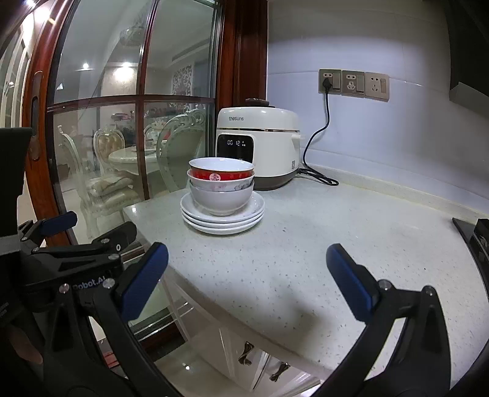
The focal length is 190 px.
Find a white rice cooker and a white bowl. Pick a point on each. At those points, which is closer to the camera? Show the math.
White rice cooker: pixel (257, 143), depth ≈ 37.2 cm
White bowl: pixel (222, 200), depth ≈ 23.1 cm
Comparison: 23.1 < 37.2
Closer to the camera: white bowl
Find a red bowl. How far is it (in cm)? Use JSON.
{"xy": [222, 174], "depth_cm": 22.1}
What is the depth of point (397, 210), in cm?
32.1
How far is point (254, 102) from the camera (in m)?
0.415
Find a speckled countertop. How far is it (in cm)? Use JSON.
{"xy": [336, 220], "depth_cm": 28.9}
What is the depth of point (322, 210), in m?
0.325
